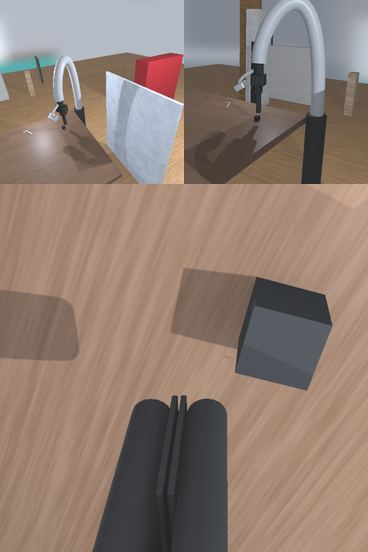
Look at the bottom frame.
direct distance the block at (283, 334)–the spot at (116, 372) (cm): 5.8
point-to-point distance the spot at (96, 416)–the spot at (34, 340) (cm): 3.1
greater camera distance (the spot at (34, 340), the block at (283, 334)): spot at (34, 340)
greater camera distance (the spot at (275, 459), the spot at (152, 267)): spot at (275, 459)
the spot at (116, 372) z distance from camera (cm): 16.0
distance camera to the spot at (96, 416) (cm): 17.0
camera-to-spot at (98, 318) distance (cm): 15.2
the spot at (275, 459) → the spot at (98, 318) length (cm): 7.3
